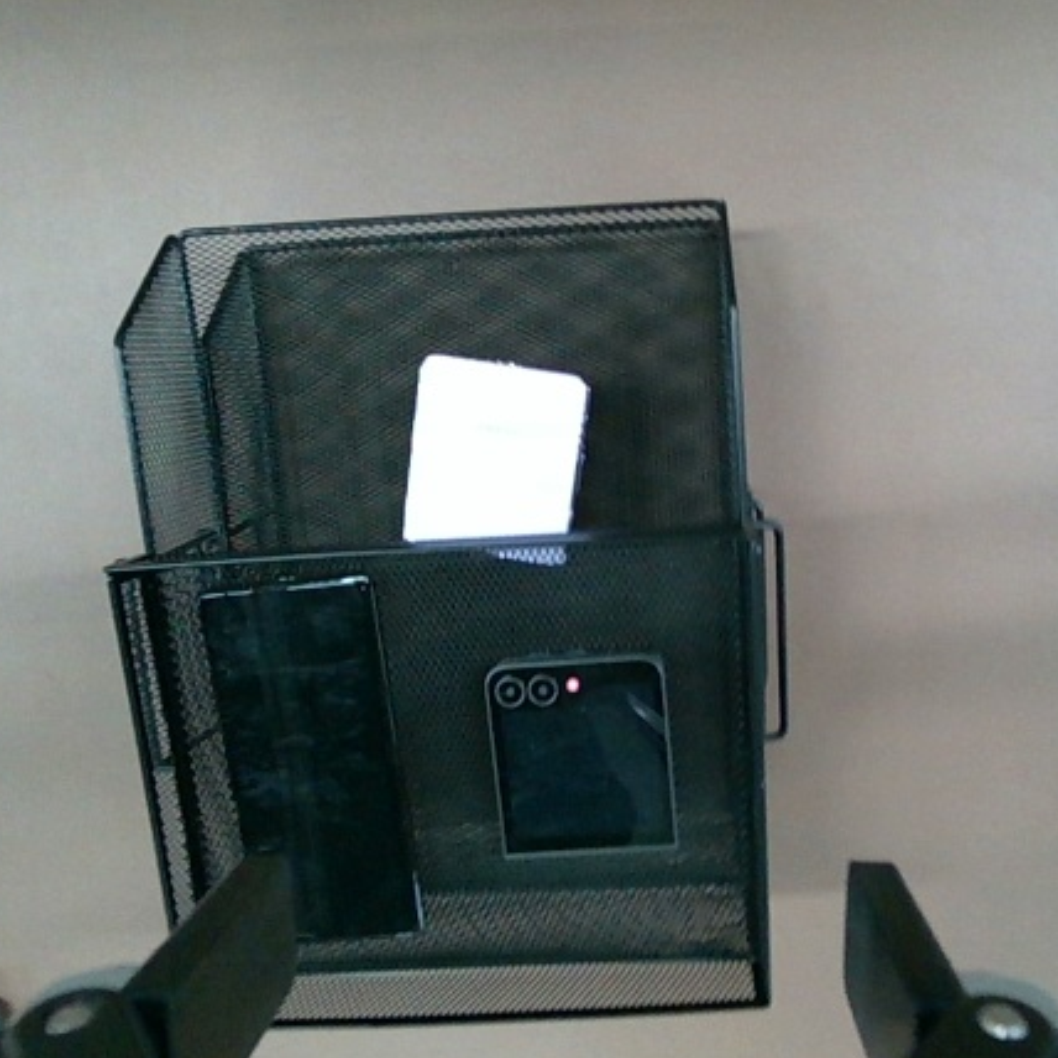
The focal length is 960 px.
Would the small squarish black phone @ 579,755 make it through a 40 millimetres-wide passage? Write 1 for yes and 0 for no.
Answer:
0
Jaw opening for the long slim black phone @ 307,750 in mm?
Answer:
70 millimetres
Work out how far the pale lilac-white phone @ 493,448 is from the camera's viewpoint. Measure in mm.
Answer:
433 millimetres
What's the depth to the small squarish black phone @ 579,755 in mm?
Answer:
387 millimetres
